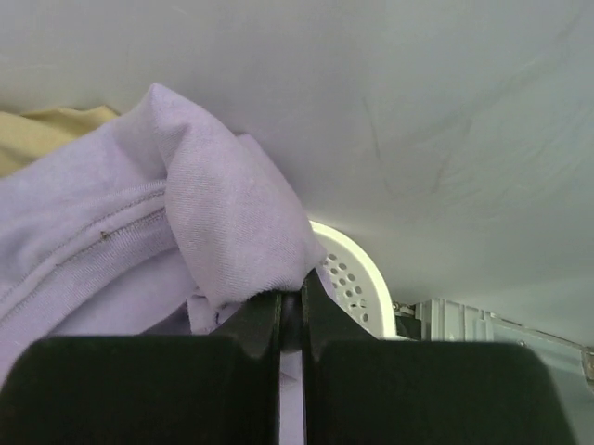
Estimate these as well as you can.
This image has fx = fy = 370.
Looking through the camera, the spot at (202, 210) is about 4.8 in away.
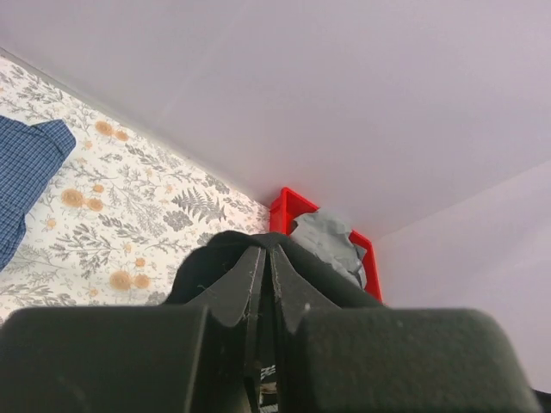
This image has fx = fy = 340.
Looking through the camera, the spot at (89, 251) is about 24.0 in away.
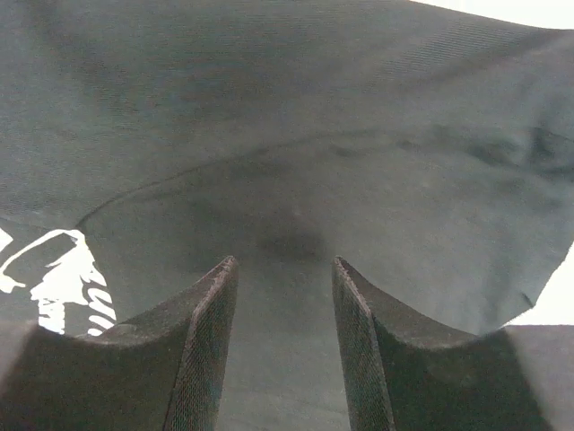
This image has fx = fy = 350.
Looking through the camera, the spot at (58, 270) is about 6.5 in away.
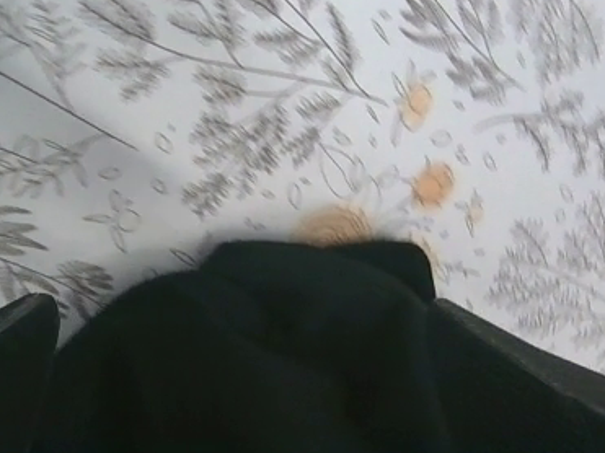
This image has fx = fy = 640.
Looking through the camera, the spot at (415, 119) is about 10.4 in away.
